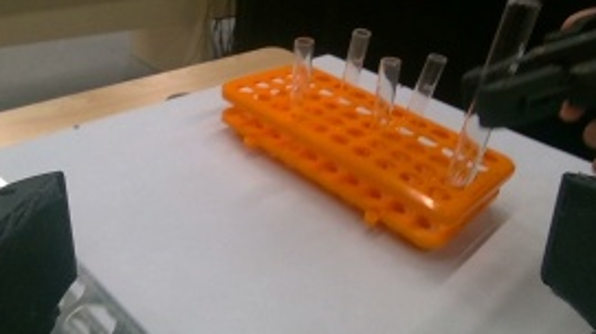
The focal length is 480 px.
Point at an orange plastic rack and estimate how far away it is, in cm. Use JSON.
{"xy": [374, 163], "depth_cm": 36.3}
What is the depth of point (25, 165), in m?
0.39
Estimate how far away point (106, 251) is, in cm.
32.2
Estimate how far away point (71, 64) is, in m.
2.24
